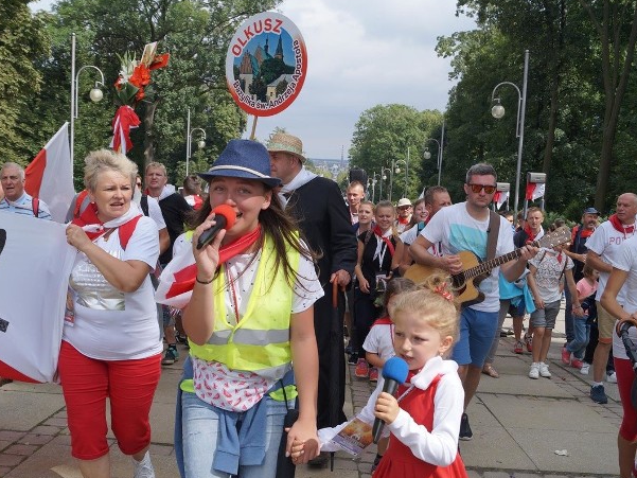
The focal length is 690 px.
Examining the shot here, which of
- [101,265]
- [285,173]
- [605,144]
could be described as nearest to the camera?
[101,265]

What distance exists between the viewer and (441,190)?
311 inches

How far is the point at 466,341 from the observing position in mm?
4974

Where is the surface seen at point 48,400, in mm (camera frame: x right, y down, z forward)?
(-2291, 1365, 5787)

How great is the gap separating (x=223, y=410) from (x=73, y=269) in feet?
4.96

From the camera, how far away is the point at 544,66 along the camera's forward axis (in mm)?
33590

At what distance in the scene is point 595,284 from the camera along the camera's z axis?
354 inches

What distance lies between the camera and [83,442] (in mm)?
3416

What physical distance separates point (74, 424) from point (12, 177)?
3.18 metres

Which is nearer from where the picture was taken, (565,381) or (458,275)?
(458,275)

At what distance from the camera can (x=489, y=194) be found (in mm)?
5071

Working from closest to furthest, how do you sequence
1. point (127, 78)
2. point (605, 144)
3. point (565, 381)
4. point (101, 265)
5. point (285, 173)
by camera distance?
point (101, 265) → point (285, 173) → point (127, 78) → point (565, 381) → point (605, 144)

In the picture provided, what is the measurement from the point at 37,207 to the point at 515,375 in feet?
18.6

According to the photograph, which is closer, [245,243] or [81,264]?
[245,243]

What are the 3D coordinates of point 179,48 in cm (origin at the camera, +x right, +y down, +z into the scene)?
(-810, -1111, 4008)

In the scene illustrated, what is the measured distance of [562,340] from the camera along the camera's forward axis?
433 inches

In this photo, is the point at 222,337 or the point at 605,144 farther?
the point at 605,144

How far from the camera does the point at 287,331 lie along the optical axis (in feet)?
8.21

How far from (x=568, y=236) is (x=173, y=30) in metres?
40.7

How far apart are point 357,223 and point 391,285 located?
3386 mm

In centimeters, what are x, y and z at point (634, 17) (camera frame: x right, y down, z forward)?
(1219, -856, 2693)

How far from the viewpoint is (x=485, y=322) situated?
5.10m

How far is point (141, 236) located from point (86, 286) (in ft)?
1.25
